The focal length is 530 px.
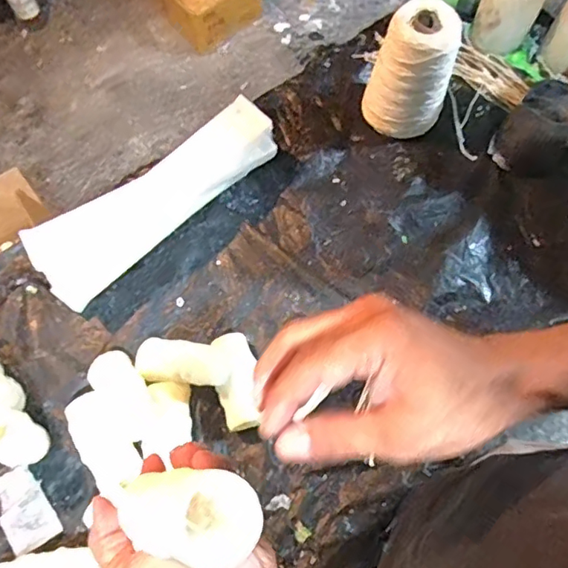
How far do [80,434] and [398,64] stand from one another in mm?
637

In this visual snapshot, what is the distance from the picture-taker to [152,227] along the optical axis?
0.774 meters

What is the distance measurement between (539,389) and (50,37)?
242.7cm

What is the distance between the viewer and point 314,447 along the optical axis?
11.06 inches

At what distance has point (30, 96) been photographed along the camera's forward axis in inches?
77.53

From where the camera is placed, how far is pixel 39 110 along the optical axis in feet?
6.380

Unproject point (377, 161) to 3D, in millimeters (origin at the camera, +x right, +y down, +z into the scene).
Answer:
(147, -192, 839)

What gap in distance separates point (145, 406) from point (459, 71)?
2.361ft

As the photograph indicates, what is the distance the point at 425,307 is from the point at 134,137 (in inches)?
55.55

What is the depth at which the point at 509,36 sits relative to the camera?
34.28 inches

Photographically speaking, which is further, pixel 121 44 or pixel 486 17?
pixel 121 44

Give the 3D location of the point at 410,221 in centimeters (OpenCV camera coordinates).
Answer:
(18.8, -9.2, 79.2)

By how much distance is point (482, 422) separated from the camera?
0.276 meters

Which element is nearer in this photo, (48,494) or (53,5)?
(48,494)

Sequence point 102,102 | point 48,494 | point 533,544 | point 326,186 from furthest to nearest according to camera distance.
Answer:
point 102,102 → point 326,186 → point 48,494 → point 533,544

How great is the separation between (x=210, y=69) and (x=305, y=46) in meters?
0.379

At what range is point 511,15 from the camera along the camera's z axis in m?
0.835

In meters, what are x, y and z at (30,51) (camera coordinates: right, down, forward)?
(-1.010, -0.924, 2.122)

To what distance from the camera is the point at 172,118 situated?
72.45 inches

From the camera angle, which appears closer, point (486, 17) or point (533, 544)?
point (533, 544)

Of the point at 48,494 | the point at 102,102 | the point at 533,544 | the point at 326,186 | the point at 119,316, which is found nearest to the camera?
the point at 533,544

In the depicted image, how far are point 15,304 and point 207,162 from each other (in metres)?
0.335

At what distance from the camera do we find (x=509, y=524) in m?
0.292
